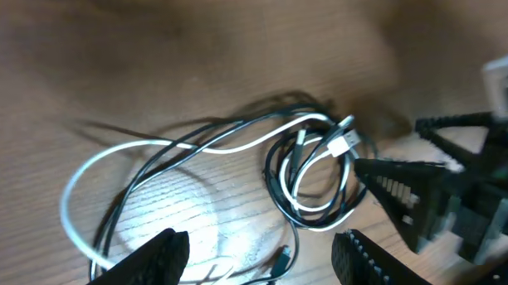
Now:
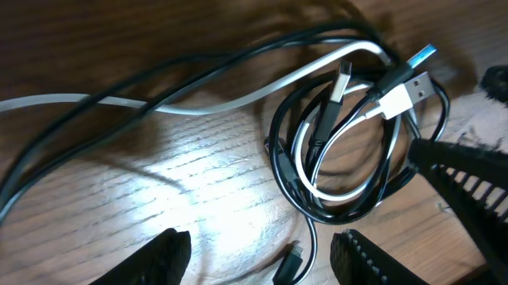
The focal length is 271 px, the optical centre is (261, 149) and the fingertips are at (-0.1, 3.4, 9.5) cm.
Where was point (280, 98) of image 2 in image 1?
[270, 145]
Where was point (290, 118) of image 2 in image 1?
[277, 158]
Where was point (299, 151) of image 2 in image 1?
[283, 176]
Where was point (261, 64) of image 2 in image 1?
[261, 126]
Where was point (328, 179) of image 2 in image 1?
[305, 200]
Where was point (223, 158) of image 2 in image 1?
[238, 181]
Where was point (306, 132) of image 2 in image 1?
[287, 164]
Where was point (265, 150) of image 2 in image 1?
[262, 177]
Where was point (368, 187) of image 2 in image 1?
[333, 203]
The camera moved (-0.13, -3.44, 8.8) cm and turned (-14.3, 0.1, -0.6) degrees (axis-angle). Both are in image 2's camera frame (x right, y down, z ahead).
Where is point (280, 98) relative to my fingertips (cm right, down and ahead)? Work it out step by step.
Same point in image 1: (270, 145)
Lens distortion: small
With the camera's turn undone = (270, 145) rotated by (14.3, -0.1, 0.6) degrees = (270, 76)
Disparity in y = 76 - 98 = -22 px
Pixels from centre = 76 - 149 = -73 px
Depth = (focal length * move down - pixels from centre * move ahead) / disparity = (271 * (-3.44) - (-73) * 8.8) / (-22) = (-932.24 - (-642.4)) / (-22) = -289.84 / (-22) = 13.2 cm
Right of the camera = (x - centre x) * depth / focal length = (280 - 261) * 13.2 / 271 = 0.9 cm
Down from the camera = (y - centre y) * depth / focal length = (98 - 149) * 13.2 / 271 = -2.5 cm
From the fingertips = (right, down, depth) - fingertips = (0.9, -2.5, 13.2) - (-0.1, 3.4, 9.5) = (1.0, -5.9, 3.7) cm
Between the fingers? no
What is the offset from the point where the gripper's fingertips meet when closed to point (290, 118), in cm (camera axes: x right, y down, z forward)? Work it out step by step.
Same point in image 1: (277, 158)
Lens distortion: small
With the camera's turn undone = (277, 158) rotated by (14.3, -0.1, 0.6) degrees = (277, 90)
Disparity in y = 90 - 118 = -28 px
Pixels from centre = 90 - 149 = -59 px
Depth = (focal length * move down - pixels from centre * move ahead) / disparity = (271 * (-3.44) - (-59) * 8.8) / (-28) = (-932.24 - (-519.2)) / (-28) = -413.04 / (-28) = 14.8 cm
Right of the camera = (x - centre x) * depth / focal length = (290 - 261) * 14.8 / 271 = 1.6 cm
Down from the camera = (y - centre y) * depth / focal length = (118 - 149) * 14.8 / 271 = -1.7 cm
From the fingertips = (right, down, depth) - fingertips = (1.6, -1.7, 14.8) - (-0.1, 3.4, 9.5) = (1.7, -5.1, 5.3) cm
Between the fingers? no
